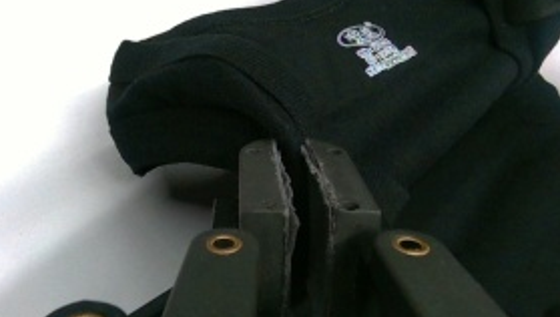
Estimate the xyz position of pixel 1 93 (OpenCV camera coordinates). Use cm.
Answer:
(-12.2, -2.8, 18.1)

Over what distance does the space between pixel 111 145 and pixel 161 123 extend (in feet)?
0.213

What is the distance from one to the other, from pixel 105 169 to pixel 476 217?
171 mm

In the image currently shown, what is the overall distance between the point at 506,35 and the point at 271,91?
0.424ft

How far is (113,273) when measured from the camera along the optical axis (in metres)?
0.156

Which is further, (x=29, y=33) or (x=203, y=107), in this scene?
(x=29, y=33)

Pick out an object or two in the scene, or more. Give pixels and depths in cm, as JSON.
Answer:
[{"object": "black cotton T-shirt", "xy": [428, 109], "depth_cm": 16.0}]

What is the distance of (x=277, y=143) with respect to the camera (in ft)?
0.350

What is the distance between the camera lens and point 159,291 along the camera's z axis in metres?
0.158

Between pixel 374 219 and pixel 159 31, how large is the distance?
0.190 meters

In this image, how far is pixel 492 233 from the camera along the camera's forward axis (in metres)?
0.207

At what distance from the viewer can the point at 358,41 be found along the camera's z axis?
158 millimetres

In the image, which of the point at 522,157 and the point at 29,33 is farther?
the point at 522,157

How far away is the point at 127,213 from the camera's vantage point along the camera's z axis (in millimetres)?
170

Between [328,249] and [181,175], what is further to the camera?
[181,175]

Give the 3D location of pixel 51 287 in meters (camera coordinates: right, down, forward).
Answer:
(-0.080, 0.045, 0.147)

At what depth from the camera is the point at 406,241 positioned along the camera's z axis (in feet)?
0.239

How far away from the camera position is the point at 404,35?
17.0cm
